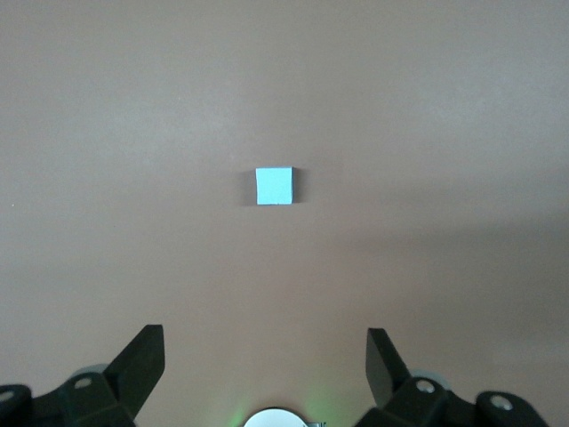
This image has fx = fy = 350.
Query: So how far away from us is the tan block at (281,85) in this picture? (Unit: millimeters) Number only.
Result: Not visible.
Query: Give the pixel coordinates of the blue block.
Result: (273,185)
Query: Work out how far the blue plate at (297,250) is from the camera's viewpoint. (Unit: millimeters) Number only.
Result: Not in the image.
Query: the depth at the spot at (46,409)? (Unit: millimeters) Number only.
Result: 100
